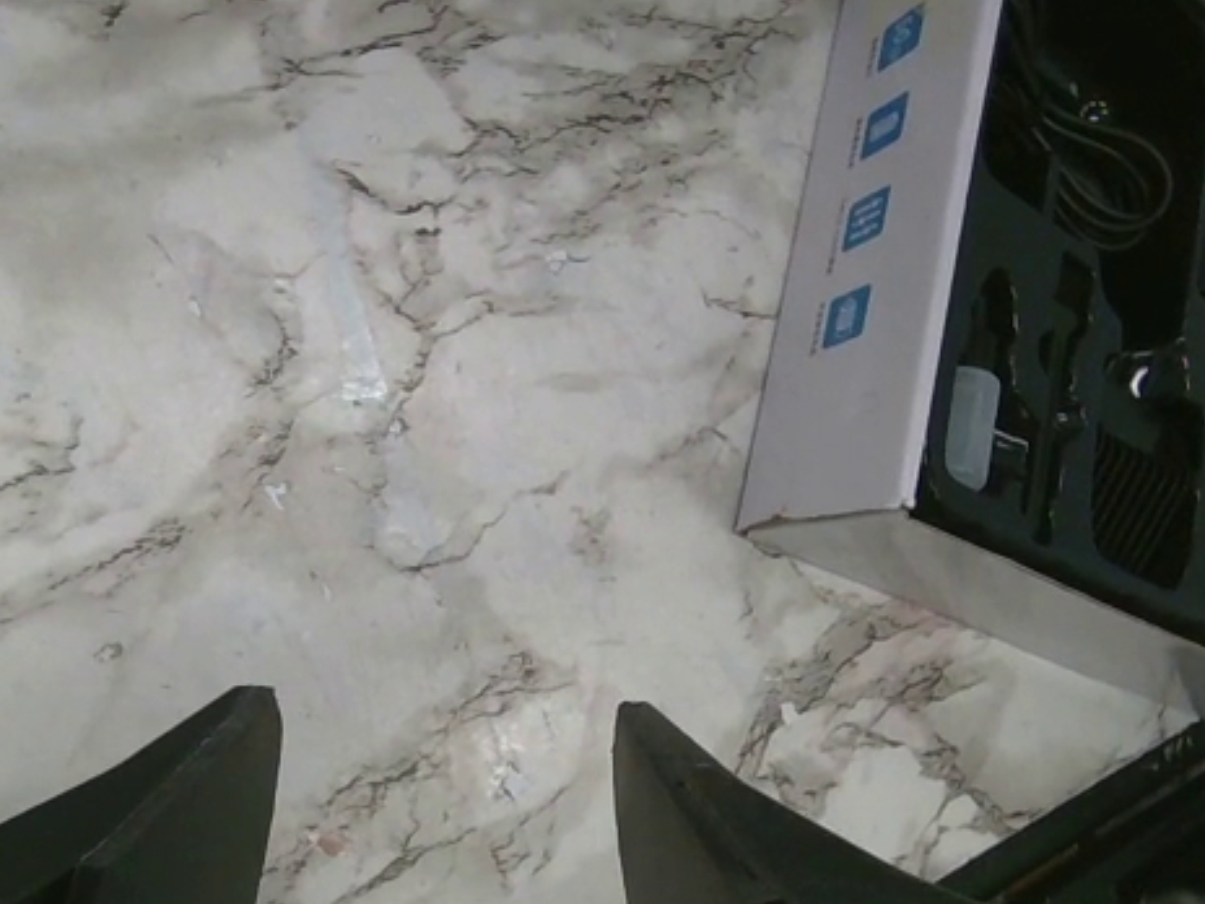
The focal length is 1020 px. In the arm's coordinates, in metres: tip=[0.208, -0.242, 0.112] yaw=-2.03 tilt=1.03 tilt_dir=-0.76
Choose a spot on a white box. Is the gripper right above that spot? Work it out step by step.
White box: pixel (863, 320)
Where the gripper would land: (268, 711)
Gap right in the picture ~ 0.147 m
Gap up in the picture ~ 0.103 m
Picture right, in the arm's axes = (cos(yaw), sin(yaw)) = (cos(-2.03), sin(-2.03)) = (-0.443, -0.896)
Picture up, in the arm's axes = (-sin(yaw), cos(yaw)) = (0.896, -0.443)
Move = gap right * picture right + gap up * picture up = 0.147 * (-0.443, -0.896) + 0.103 * (0.896, -0.443) = (0.027, -0.177) m
Target = tip + move = (0.208, -0.242) + (0.027, -0.177) = (0.235, -0.419) m
Distance to move = sqrt(0.027**2 + (-0.177)**2) = 0.179 m
Lined up (within 0.02 m)? 0.179 >= 0.02, so no
